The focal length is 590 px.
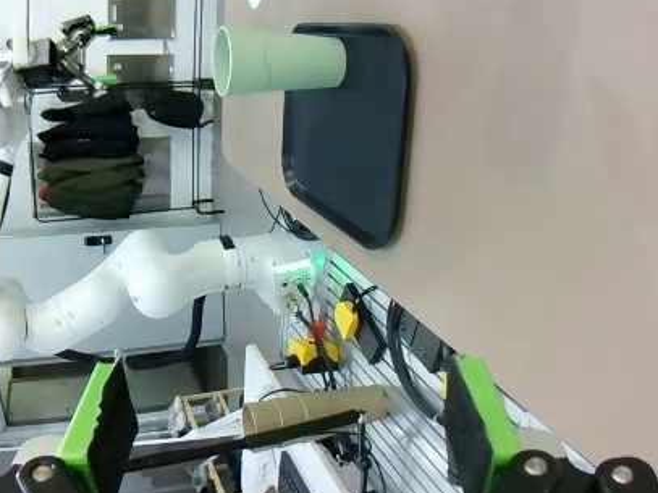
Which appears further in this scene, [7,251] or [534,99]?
[7,251]

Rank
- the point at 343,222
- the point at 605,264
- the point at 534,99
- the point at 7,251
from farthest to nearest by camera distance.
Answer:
the point at 7,251 → the point at 343,222 → the point at 534,99 → the point at 605,264

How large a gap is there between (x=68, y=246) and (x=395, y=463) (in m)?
3.788

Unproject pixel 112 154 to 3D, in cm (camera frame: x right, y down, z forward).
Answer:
(-155.8, -65.7, 396.8)

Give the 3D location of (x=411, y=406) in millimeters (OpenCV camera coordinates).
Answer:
(140, 267, 947)

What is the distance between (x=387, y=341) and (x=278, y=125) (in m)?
0.408

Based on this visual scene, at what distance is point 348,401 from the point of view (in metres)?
0.991

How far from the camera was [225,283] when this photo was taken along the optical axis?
117.1 centimetres

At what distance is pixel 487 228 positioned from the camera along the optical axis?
523 mm

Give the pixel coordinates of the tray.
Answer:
(348, 138)

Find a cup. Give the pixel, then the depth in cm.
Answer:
[280, 62], 67.3 cm

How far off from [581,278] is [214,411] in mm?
3678

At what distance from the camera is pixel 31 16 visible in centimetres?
355.8

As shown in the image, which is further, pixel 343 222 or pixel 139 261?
pixel 139 261

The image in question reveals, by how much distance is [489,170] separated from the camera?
0.514 meters

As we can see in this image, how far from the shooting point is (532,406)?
0.485m

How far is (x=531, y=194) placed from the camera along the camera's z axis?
46.9cm

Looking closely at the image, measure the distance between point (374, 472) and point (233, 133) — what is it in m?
0.753

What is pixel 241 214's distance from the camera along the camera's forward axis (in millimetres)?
3973
